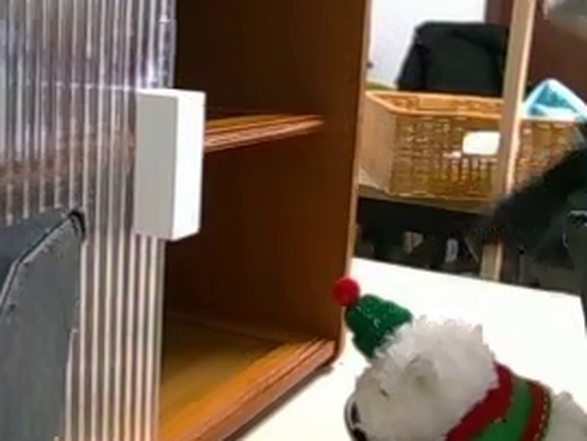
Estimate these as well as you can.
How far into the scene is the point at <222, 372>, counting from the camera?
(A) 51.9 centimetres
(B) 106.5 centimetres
(A) 51.9 centimetres
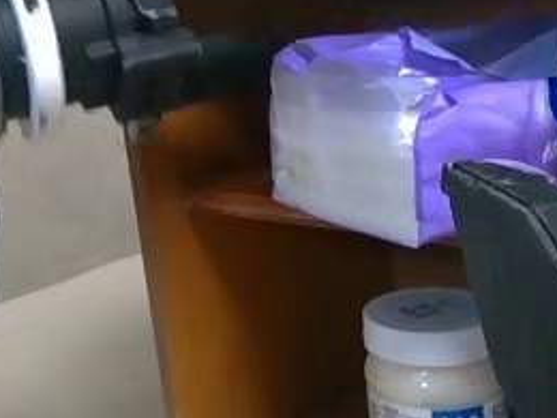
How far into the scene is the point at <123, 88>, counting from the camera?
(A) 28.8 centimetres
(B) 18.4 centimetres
(A) 28.8 centimetres
